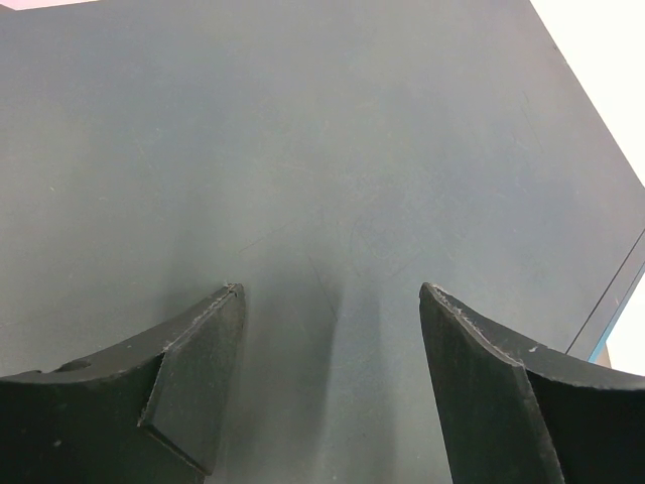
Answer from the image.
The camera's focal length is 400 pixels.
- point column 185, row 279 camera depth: 14.6 cm
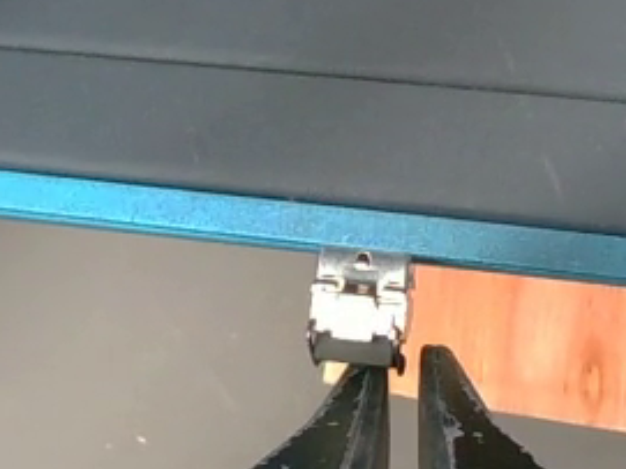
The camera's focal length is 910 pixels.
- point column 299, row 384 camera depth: 40.4 cm
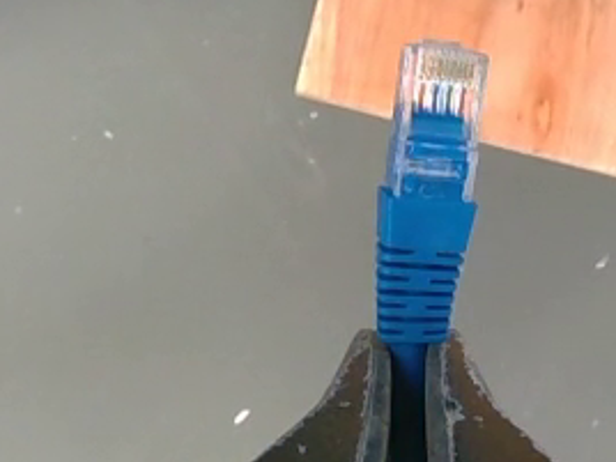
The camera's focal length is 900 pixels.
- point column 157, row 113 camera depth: 42.4 cm
